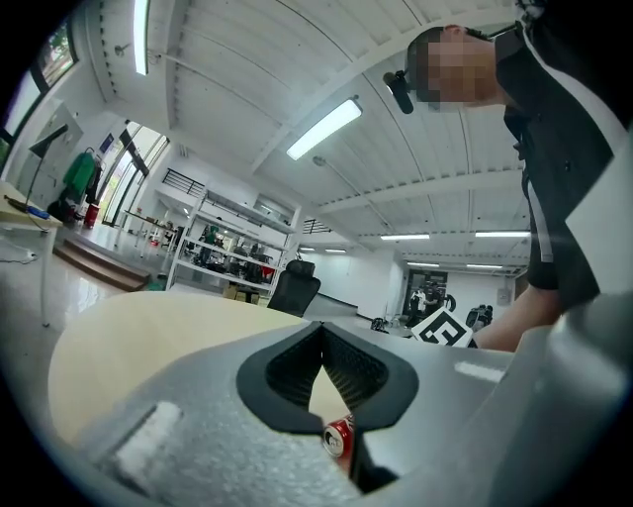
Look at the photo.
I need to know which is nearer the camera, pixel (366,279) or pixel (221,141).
Pixel (221,141) sits closer.

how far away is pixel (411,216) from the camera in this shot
I'd estimate 3.04 metres.

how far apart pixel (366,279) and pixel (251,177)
Around 4.50 metres.

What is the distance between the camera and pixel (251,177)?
That's 2.80 metres.

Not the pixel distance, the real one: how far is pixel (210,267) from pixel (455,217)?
Around 4.75 metres, point to point.

